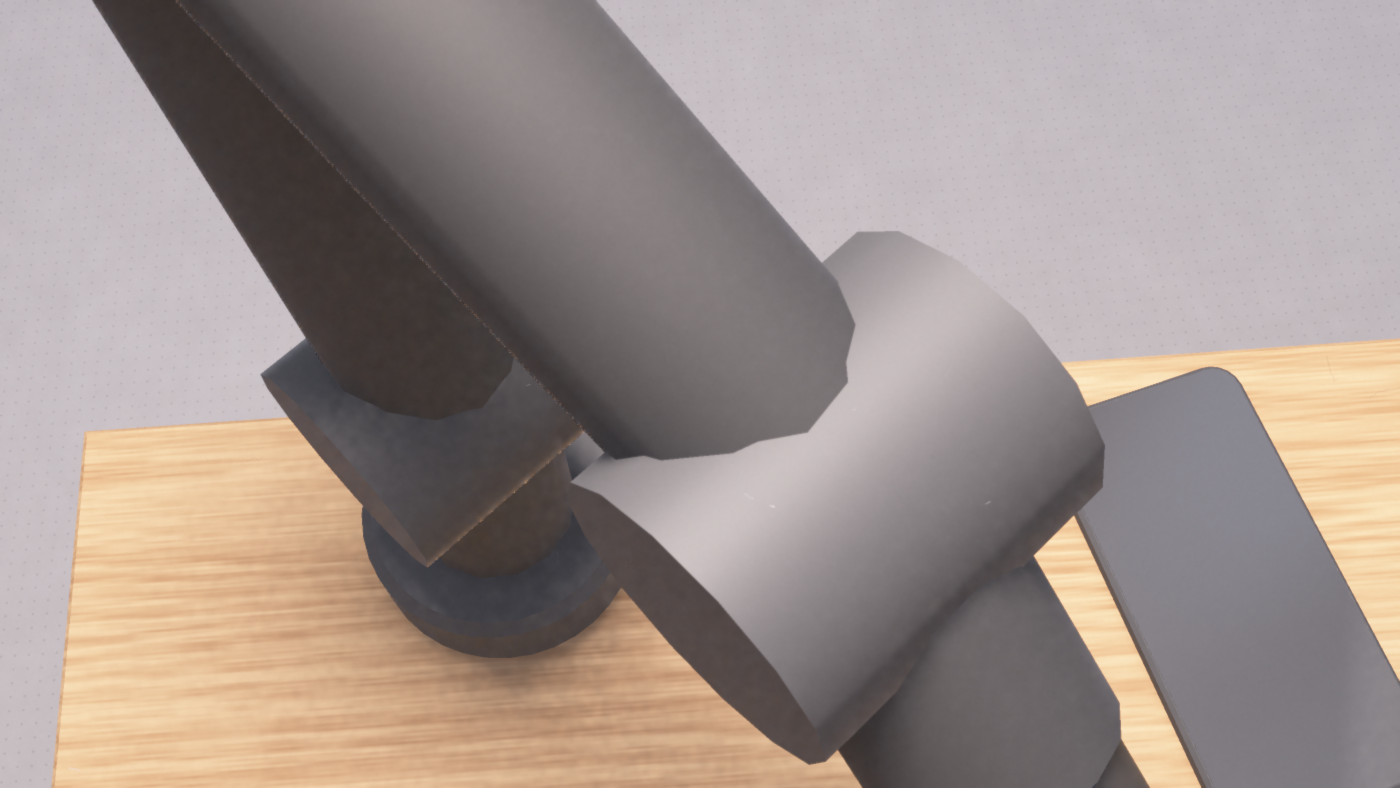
Prompt: Which is the closer of the two, the spot at pixel 137,533 or the spot at pixel 143,93? Answer in a sentence.
Response: Between the spot at pixel 143,93 and the spot at pixel 137,533, the nearer to the camera turns out to be the spot at pixel 137,533.

Prompt: Depth of the spot at pixel 371,187 from the viewer? Answer in a sentence.
Response: The spot at pixel 371,187 is at a depth of 27.7 centimeters.

Prompt: Tell me the distance from the camera to the spot at pixel 1083,264. Answer in a sentence.
Response: The distance between the camera and the spot at pixel 1083,264 comes out to 147.8 centimeters.

Prompt: How distant is the spot at pixel 446,87 from the spot at pixel 1207,17? Answer in a sentence.
Response: The direct distance between the spot at pixel 1207,17 and the spot at pixel 446,87 works out to 146.5 centimeters.

Prompt: What's the depth of the spot at pixel 1207,17 in this frame? Answer in a sentence.
Response: The z-distance from the camera to the spot at pixel 1207,17 is 158.6 centimeters.

Prompt: I need to know which is nearer the camera, the spot at pixel 446,87 or the spot at pixel 195,636. Answer in a sentence.
Response: Between the spot at pixel 446,87 and the spot at pixel 195,636, the lens is nearest to the spot at pixel 446,87.

Prompt: How far is the spot at pixel 371,187 located from the spot at pixel 137,533? Answer in a sentence.
Response: Measured in 3D, the distance from the spot at pixel 371,187 to the spot at pixel 137,533 is 35.6 centimeters.

